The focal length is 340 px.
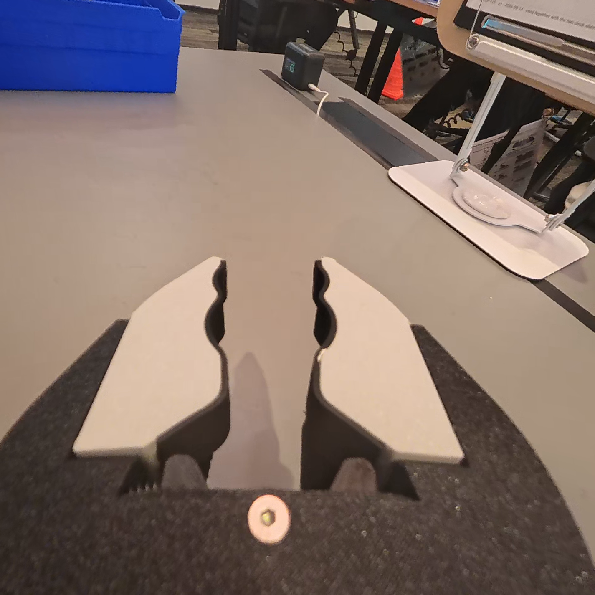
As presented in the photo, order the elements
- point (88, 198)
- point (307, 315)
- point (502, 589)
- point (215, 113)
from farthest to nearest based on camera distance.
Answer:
point (215, 113), point (88, 198), point (307, 315), point (502, 589)

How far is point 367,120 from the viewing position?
1.953 feet

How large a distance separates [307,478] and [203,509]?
0.155m

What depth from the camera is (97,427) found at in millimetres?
63

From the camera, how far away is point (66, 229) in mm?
261

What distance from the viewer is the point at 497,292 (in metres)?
0.345

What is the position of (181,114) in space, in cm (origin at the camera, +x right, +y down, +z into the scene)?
(-16.4, -25.8, 45.0)

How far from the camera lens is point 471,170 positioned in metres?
0.532

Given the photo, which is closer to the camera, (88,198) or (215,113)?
(88,198)

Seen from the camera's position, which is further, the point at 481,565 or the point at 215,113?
the point at 215,113

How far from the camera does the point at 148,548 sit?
0.149 ft

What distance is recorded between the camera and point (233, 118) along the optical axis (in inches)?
18.85

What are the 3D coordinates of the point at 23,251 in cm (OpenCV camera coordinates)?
(-20.7, -3.5, 23.6)

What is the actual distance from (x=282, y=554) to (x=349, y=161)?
18.94 inches

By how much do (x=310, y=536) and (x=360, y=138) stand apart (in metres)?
0.573

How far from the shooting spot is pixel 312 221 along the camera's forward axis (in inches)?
13.89

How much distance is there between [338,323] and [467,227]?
377mm

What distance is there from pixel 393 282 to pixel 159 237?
21.4 centimetres

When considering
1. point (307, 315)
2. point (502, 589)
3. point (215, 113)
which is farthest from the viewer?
point (215, 113)

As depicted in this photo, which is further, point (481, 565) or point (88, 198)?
point (88, 198)

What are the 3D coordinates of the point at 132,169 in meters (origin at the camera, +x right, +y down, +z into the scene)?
(-0.175, -0.136, 0.338)

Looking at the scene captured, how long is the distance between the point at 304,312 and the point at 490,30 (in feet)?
1.172

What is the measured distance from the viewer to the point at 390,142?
0.550m
